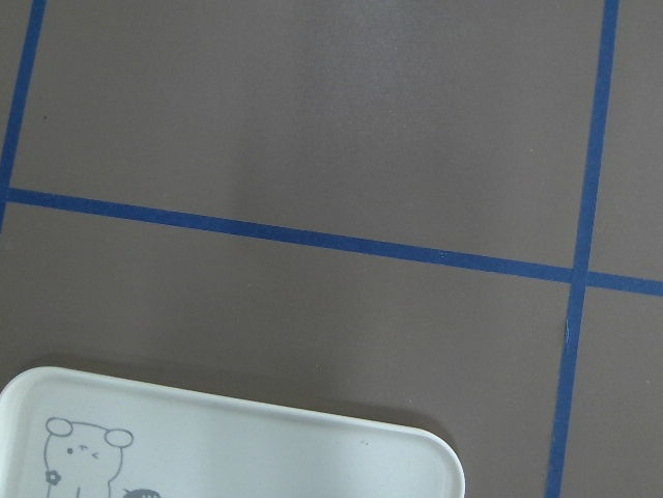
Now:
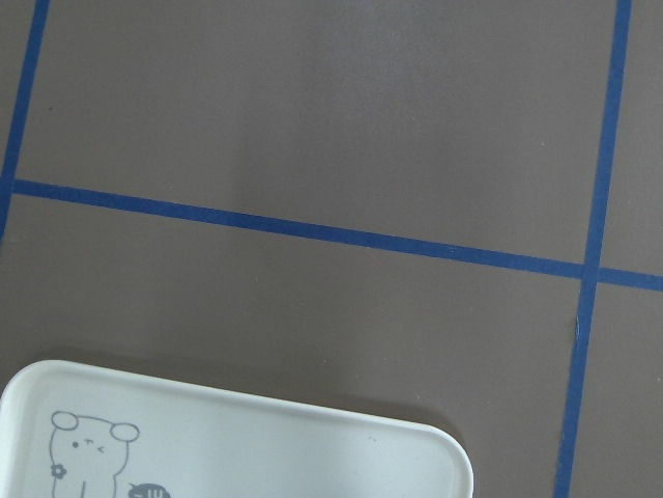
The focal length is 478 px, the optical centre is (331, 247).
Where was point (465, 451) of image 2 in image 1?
[456, 454]
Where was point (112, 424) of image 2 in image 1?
[106, 430]
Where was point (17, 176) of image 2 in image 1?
[11, 185]
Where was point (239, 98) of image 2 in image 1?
[232, 106]
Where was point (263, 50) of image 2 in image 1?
[255, 58]
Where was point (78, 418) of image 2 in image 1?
[72, 424]
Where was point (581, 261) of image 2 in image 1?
[570, 266]
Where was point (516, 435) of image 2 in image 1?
[507, 438]
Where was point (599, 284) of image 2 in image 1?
[588, 288]
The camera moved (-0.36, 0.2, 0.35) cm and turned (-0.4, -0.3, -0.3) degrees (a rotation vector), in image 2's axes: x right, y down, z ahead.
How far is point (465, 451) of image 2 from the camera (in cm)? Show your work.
Match in image 1: (456, 454)
Lens distortion: small
Corrected for the turn = (456, 454) rotated by (0.4, 0.3, 0.3) degrees = (457, 451)
Shift in x = 457 - 465 = -8 px, too small to triangulate
Estimated depth ≈ 32.0 cm
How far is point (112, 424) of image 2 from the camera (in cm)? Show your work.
Match in image 1: (106, 430)
Lens distortion: small
Corrected for the turn = (106, 430) rotated by (0.4, 0.3, 0.3) degrees = (109, 425)
Shift in x = 109 - 112 = -3 px, too small to triangulate
Estimated depth ≈ 32.1 cm
